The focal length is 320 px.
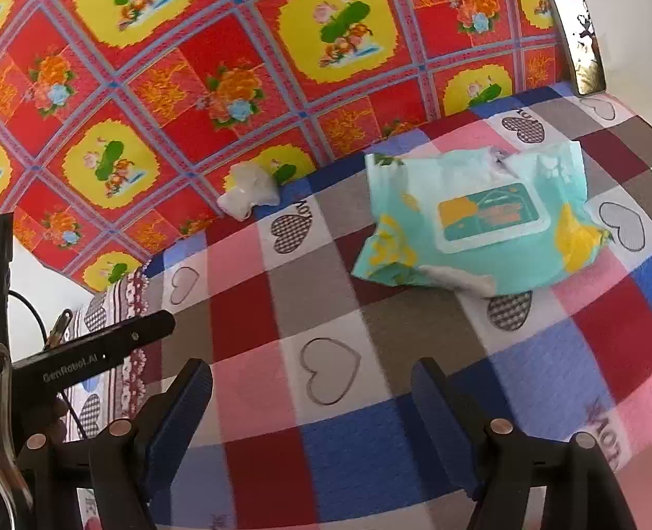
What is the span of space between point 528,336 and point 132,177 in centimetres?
41.8

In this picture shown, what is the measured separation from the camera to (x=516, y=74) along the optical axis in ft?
1.016

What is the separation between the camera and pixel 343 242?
298 millimetres

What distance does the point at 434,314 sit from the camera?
22.7cm

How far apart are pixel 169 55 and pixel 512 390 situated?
394mm

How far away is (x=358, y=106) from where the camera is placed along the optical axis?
0.326 metres

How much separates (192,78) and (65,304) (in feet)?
1.514

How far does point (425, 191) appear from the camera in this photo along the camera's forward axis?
263 mm

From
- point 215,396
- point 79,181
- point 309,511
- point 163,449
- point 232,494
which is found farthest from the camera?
point 79,181

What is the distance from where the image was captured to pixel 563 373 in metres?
0.164

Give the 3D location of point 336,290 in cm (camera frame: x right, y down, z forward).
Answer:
(0.9, 2.2, 27.1)

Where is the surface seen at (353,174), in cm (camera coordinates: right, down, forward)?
(3.1, -9.9, 34.3)

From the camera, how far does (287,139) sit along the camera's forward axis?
339 millimetres

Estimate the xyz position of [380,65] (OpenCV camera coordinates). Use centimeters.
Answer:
(6.0, -21.1, 29.1)

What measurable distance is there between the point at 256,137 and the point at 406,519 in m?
0.373

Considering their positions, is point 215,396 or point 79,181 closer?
point 215,396

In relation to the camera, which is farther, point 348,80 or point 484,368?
point 348,80

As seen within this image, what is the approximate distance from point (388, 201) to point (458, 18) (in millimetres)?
242

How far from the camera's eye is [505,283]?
19.3 centimetres

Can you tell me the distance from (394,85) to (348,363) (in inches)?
11.42

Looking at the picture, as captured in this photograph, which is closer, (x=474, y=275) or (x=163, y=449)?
(x=163, y=449)

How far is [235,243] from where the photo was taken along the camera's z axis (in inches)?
14.09

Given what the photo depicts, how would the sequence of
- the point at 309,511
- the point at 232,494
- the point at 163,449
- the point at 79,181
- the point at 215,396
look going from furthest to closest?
1. the point at 79,181
2. the point at 215,396
3. the point at 232,494
4. the point at 309,511
5. the point at 163,449
